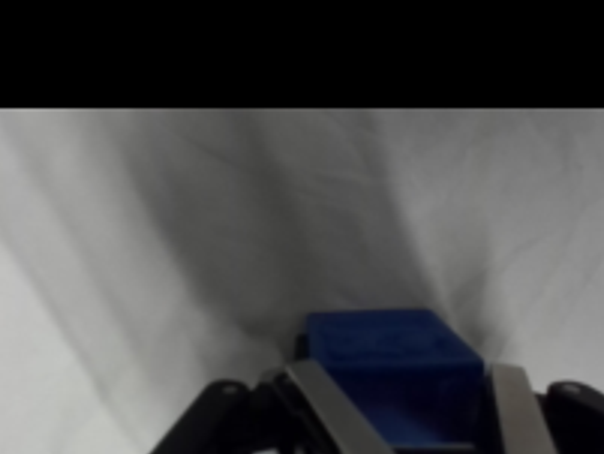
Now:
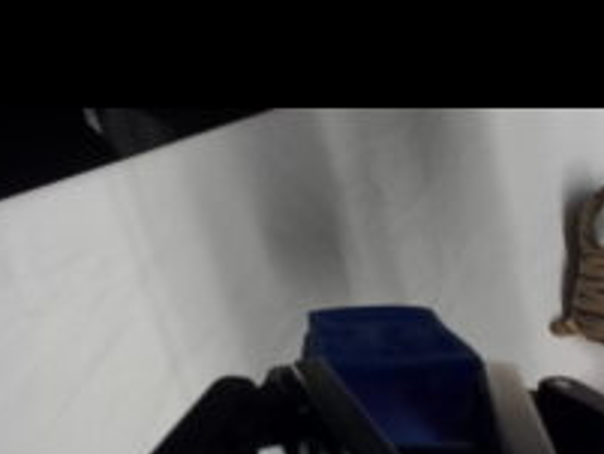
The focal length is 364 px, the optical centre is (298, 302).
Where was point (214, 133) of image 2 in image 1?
out of view
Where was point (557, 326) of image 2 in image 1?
out of view
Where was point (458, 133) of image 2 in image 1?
out of view
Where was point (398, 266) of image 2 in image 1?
[490, 196]
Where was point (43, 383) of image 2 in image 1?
out of view
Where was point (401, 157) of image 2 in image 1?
out of view
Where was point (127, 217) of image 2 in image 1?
out of view
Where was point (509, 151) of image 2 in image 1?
out of view
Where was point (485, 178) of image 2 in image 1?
out of view
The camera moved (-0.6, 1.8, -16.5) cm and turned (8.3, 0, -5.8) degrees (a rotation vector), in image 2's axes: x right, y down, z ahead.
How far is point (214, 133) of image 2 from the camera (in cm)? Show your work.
Same point in image 1: out of view, so can't triangulate
Depth ≈ 30.1 cm
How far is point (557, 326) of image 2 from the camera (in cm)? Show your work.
Same point in image 1: out of view, so can't triangulate
Depth ≈ 31.6 cm
